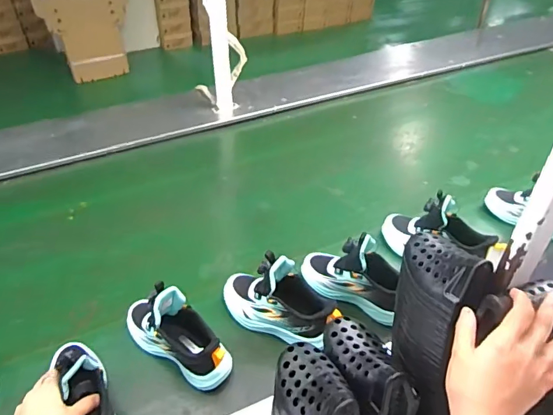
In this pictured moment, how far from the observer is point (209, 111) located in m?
1.269

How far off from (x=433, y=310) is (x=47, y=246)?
2.348ft

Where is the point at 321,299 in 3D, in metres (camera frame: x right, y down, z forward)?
(0.070, 0.146, 0.702)

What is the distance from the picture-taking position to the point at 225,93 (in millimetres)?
1234

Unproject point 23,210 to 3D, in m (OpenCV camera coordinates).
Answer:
(-0.542, 0.006, 0.909)

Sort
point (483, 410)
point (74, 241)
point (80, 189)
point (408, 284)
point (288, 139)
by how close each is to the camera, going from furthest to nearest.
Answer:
point (288, 139)
point (80, 189)
point (74, 241)
point (408, 284)
point (483, 410)

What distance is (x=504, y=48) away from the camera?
1.640 metres

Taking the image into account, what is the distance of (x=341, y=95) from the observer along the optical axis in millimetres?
1326

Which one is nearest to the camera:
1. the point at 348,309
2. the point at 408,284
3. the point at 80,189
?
the point at 408,284

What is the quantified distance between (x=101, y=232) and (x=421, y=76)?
1.137m

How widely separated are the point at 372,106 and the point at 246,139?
371mm

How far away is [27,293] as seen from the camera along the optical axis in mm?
760

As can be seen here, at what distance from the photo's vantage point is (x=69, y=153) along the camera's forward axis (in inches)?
42.17

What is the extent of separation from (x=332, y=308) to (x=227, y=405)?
0.207m

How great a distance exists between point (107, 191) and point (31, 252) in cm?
21.4

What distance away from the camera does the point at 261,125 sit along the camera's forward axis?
121.1 cm

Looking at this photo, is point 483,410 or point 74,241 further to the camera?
point 74,241

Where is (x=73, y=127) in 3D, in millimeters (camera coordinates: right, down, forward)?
(-540, -213, 1134)

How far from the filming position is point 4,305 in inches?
28.92

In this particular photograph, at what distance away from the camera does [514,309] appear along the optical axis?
451mm

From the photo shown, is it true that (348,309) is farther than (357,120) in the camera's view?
No

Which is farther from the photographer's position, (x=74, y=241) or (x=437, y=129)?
(x=437, y=129)

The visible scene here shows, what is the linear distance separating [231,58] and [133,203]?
490 mm
